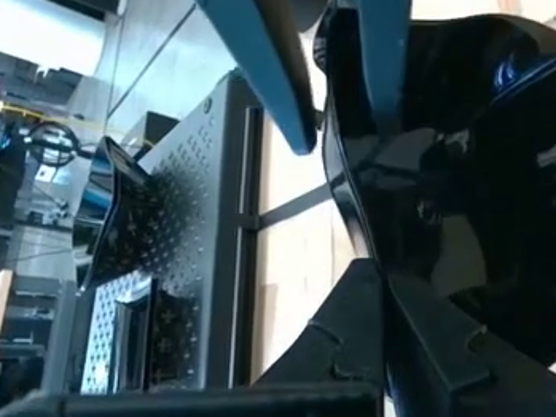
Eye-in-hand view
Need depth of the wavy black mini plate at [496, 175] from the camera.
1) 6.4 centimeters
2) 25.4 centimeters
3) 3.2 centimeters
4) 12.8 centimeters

4

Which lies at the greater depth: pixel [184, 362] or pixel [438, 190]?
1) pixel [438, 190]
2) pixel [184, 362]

2

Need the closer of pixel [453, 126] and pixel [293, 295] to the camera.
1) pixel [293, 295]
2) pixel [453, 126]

2

